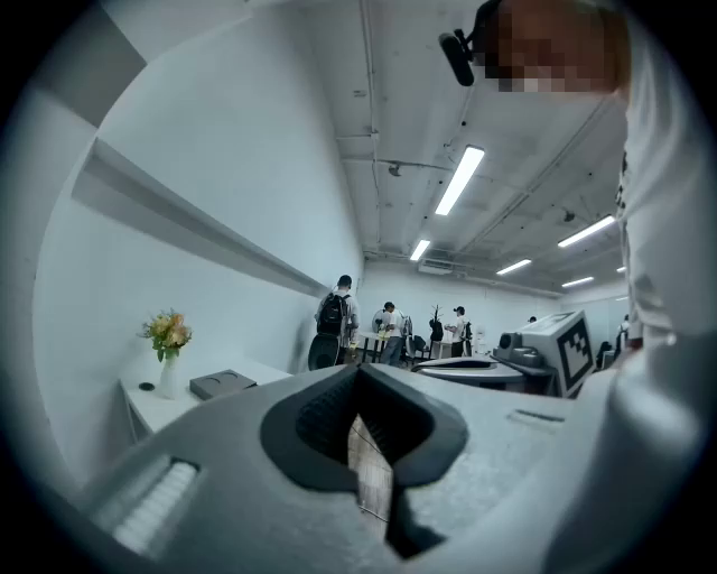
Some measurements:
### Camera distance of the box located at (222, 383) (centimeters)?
54.8 cm.

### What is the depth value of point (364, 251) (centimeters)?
474.4 cm.

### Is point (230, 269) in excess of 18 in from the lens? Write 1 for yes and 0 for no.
1

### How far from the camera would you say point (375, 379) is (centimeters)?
8.7 cm.

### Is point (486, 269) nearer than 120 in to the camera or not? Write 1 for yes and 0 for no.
0

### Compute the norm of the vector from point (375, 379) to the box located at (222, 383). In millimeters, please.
836 mm.

